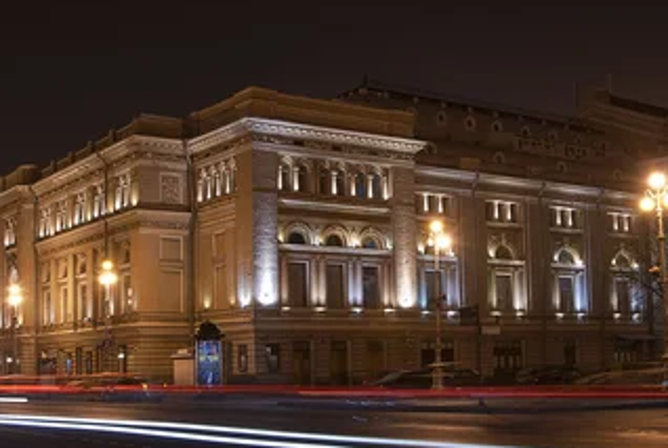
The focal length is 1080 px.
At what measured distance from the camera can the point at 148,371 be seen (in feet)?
246

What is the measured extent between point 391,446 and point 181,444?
5.71 metres

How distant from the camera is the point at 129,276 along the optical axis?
3060 inches

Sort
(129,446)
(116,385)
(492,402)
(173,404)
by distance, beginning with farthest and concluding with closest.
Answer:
(116,385), (173,404), (492,402), (129,446)

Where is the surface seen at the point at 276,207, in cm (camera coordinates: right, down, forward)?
(-376, -108, 7134)

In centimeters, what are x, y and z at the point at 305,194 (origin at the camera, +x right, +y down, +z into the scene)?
(-187, -195, 7276)

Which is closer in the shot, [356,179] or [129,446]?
[129,446]

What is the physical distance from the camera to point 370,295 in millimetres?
75294

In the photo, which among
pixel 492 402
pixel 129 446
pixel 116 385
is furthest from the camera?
pixel 116 385

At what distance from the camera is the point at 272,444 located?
2500 centimetres

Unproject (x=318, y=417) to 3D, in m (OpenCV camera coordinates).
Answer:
(-0.55, 6.70, 37.23)

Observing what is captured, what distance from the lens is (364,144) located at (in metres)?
76.1

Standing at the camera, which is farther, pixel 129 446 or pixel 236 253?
pixel 236 253

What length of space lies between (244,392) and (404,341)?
67.5 feet

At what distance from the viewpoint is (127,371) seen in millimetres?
75694

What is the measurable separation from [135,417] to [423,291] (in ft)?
136

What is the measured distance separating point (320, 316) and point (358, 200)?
8.80m

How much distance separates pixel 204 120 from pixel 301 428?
4911 cm

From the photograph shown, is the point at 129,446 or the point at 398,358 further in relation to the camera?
the point at 398,358

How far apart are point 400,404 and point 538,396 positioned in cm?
582

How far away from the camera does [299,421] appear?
115ft

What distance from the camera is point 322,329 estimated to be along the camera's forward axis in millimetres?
71673

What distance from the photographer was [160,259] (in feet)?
251
